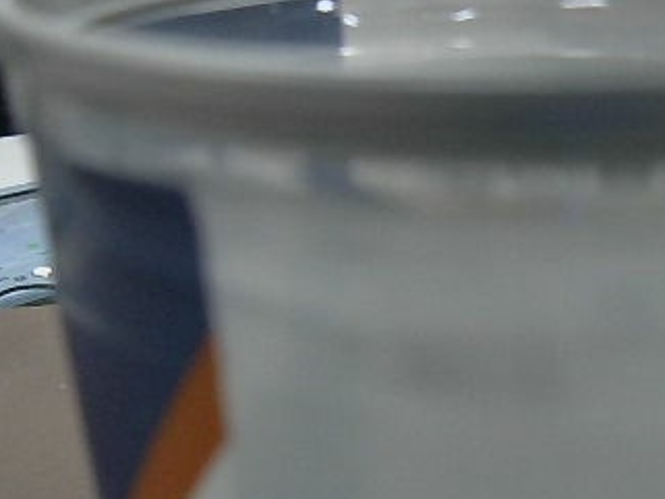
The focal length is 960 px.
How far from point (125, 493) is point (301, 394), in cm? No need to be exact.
6 centimeters
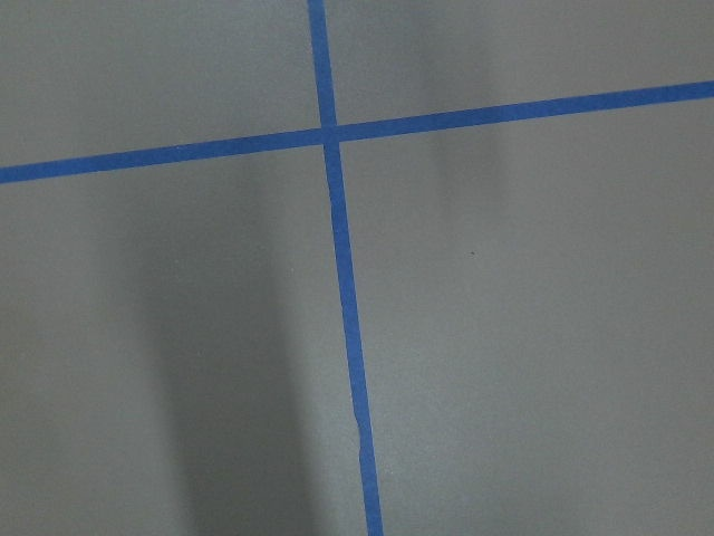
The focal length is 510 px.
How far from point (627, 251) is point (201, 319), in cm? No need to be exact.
28 centimeters
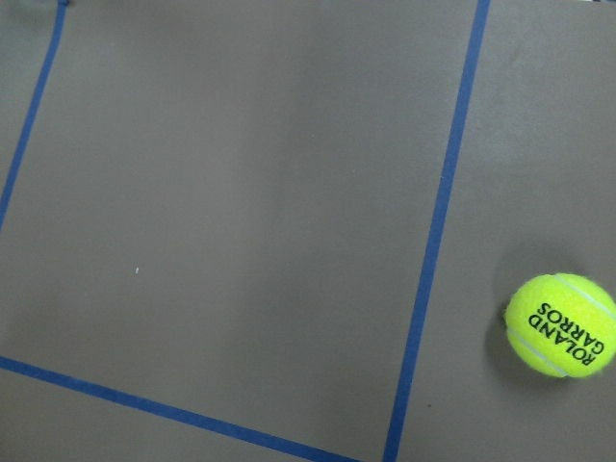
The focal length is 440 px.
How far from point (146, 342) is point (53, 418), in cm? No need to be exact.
11 centimeters
